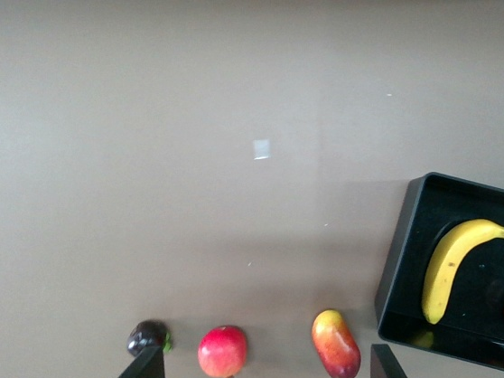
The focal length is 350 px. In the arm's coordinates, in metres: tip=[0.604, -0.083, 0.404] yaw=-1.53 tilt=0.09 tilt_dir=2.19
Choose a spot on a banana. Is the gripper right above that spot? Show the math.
Banana: at (472, 232)
Spot straight below the gripper: (305, 223)
Gap right in the picture: about 0.248 m
Gap up in the picture: about -0.010 m
Picture right, in the arm's axes = (cos(yaw), sin(yaw)) = (cos(-1.53), sin(-1.53)) = (0.041, -0.999)
Picture up, in the arm's axes = (-sin(yaw), cos(yaw)) = (0.999, 0.041)
Move = gap right * picture right + gap up * picture up = 0.248 * (0.041, -0.999) + (-0.010) * (0.999, 0.041) = (0.000, -0.248) m
Target = tip + move = (0.604, -0.083) + (0.000, -0.248) = (0.604, -0.331) m
Length of the move = sqrt(0.000^2 + (-0.248)^2) = 0.248 m
Lined up (within 0.02 m)? 0.248 >= 0.02, so no
